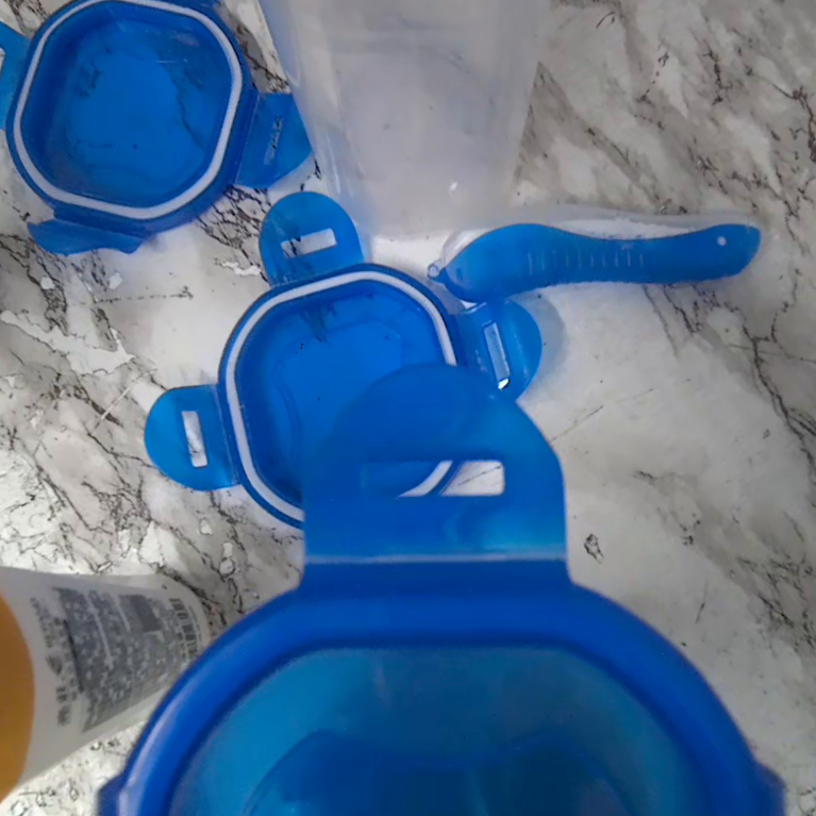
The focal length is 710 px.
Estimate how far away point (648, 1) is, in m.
0.266
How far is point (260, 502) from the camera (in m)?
0.234
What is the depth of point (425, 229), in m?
0.242
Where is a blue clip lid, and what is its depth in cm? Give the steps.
Position in the image: (127, 104)
Edges: (11, 149), (236, 43)
Size in the image = √((236 - 11)² + (149 - 43)²) = 249 px
True size ≈ 8.5 cm
Depth = focal length · true size / size in the image = 710 · 8.5 / 249 = 24.2 cm
